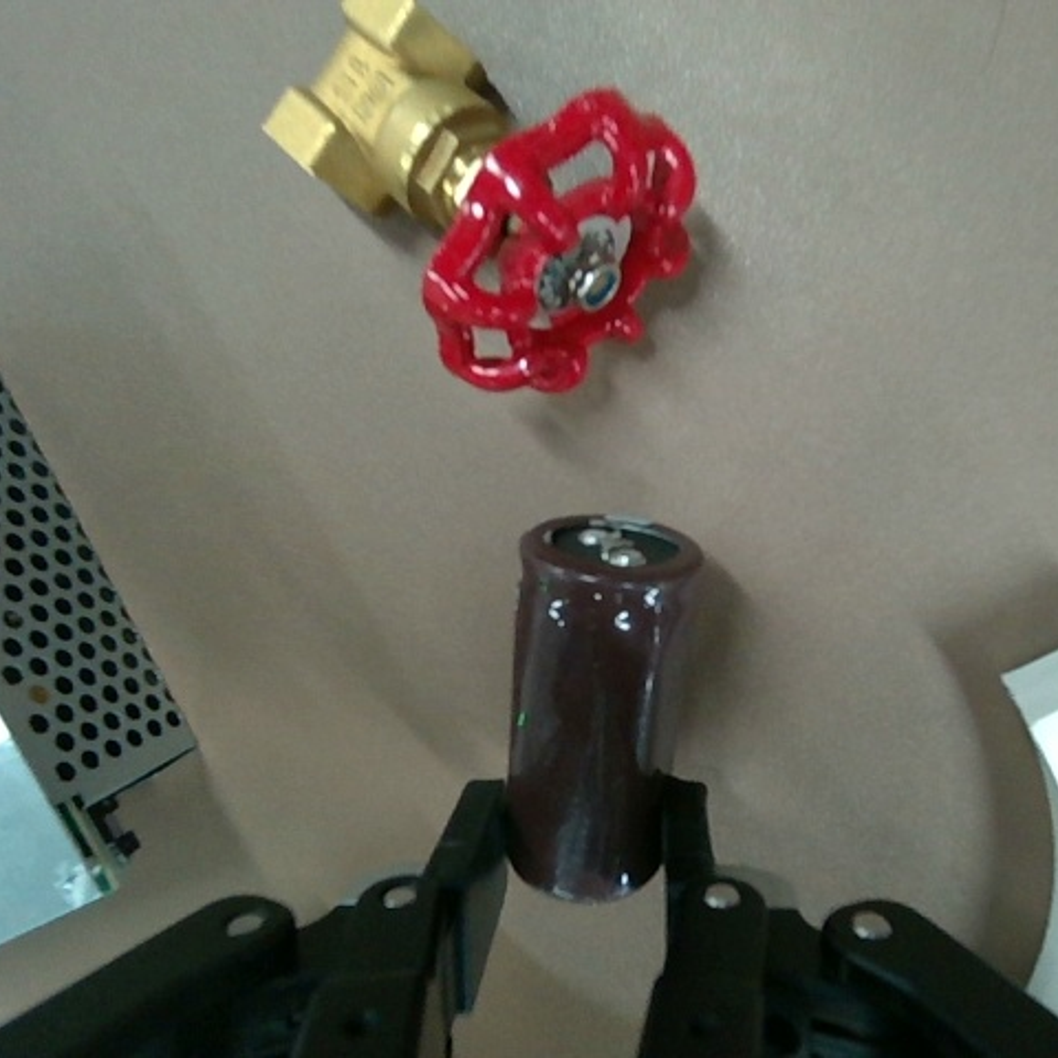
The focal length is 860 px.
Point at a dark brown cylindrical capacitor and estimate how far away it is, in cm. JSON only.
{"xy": [600, 708], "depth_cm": 14.2}
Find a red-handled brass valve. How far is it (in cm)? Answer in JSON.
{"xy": [563, 265], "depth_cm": 12.9}
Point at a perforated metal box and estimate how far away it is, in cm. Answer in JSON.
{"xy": [20, 640], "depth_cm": 16.9}
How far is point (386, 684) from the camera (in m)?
0.185
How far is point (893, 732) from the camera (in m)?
0.167
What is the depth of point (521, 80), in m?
0.161
